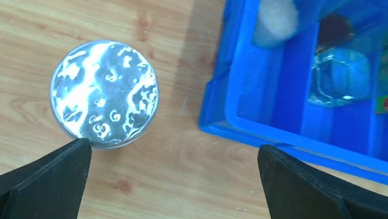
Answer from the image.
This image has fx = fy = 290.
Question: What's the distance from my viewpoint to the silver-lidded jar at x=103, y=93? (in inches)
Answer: Somewhere near 5.8in.

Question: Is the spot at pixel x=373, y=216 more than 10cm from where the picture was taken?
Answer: no

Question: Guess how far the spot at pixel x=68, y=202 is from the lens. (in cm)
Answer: The spot at pixel x=68, y=202 sits about 11.9cm away.

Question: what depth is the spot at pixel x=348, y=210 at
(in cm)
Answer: The depth is 7.6cm.

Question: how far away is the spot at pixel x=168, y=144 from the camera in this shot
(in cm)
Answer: Around 30.8cm.

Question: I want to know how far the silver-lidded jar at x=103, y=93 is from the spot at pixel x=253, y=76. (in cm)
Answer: I'd say 23.5cm.

